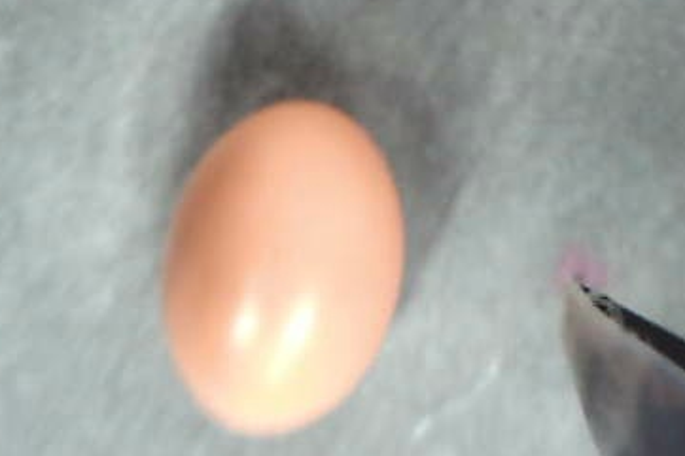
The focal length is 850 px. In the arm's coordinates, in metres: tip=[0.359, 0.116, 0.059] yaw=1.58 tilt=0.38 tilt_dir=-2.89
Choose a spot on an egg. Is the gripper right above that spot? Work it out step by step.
Egg: at (286, 263)
Spot straight below the gripper: (294, 290)
Gap right in the picture ~ -0.001 m
Gap up in the picture ~ 0.004 m
Picture right, in the arm's axes = (cos(yaw), sin(yaw)) = (cos(1.58), sin(1.58)) = (-0.009, 1.000)
Picture up, in the arm's axes = (-sin(yaw), cos(yaw)) = (-1.000, -0.009)
Move = gap right * picture right + gap up * picture up = -0.001 * (-0.009, 1.000) + 0.004 * (-1.000, -0.009) = (-0.004, -0.001) m
Target = tip + move = (0.359, 0.116) + (-0.004, -0.001) = (0.355, 0.115) m
Length of the move = sqrt((-0.004)**2 + (-0.001)**2) = 0.004 m
Lined up (within 0.02 m)? 0.004 < 0.02, so yes
